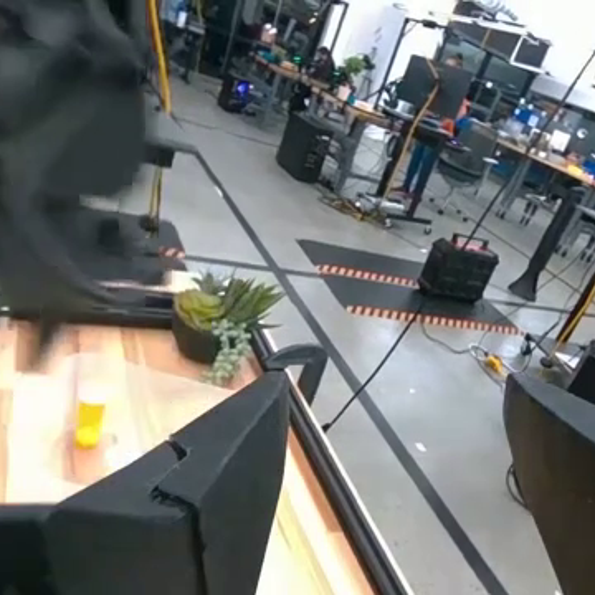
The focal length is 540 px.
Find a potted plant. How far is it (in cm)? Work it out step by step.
Location: (222, 308)
Edge pixels: (192, 358), (239, 278)
Size in the image = √((239 - 192)² + (358 - 278)²) = 93 px
Physical size ≈ 11.9 cm
Depth = focal length × physical size / size in the image = 540 × 11.9 / 93 = 69.1 cm
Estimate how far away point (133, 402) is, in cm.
58.1
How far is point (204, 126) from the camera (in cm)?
559.2
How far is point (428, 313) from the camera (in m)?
3.512
